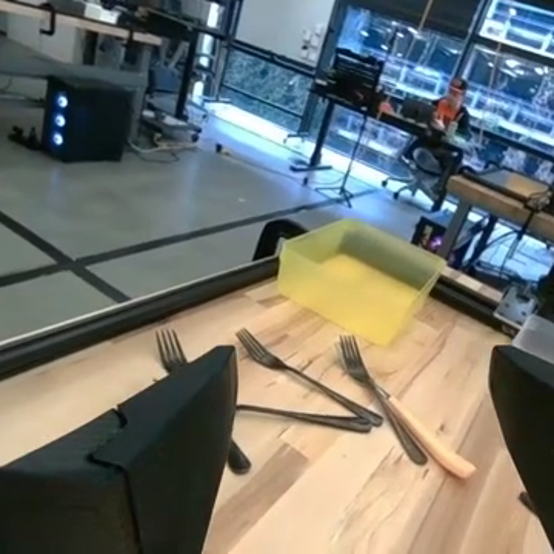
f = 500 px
If something struck the orange handle on its right as seen in the photo, would the orange handle move toward the middle or the edge of the frame? Answer in JSON.
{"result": "the middle"}
If you stood in front of the camera facing into its lens, which hand would be on the side of the orange handle: left or right? Answer in JSON.
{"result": "left"}
